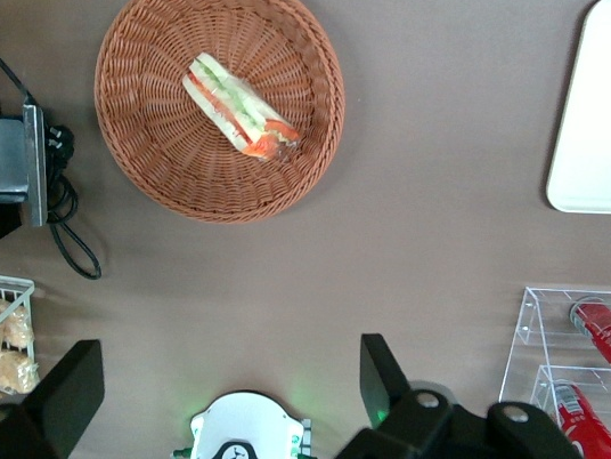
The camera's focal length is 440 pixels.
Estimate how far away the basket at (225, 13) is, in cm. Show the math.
True size ≈ 28.8 cm
Edge pixels: (95, 95), (343, 95)
Size in pixels = 343 - 95 = 248 px
Distance = focal length × true size / size in pixels = 440 × 28.8 / 248 = 51.1 cm
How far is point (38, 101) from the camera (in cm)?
57.6
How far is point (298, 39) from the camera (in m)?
0.507
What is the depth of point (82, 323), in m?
0.694
